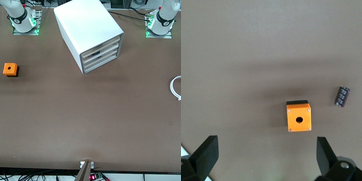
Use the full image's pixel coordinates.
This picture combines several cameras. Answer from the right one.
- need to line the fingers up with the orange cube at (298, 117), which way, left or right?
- Right, judging by the image.
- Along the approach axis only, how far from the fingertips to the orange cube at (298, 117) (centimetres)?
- 34.2 cm along the approach axis.
